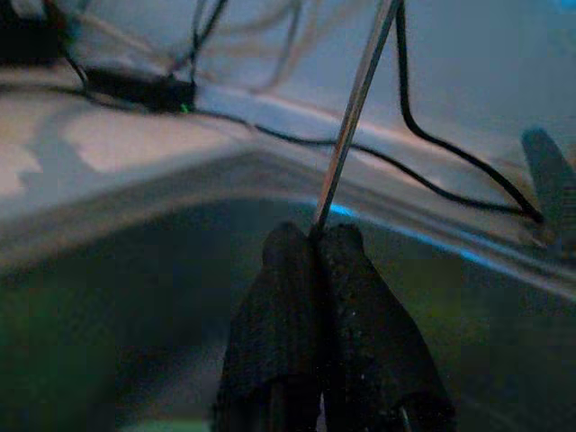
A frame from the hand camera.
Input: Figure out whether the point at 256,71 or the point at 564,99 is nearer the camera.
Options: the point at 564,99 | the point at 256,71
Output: the point at 564,99
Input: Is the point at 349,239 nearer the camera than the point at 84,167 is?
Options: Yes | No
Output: Yes
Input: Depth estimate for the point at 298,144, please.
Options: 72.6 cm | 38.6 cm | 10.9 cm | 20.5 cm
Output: 38.6 cm
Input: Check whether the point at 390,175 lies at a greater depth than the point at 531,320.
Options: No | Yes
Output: Yes
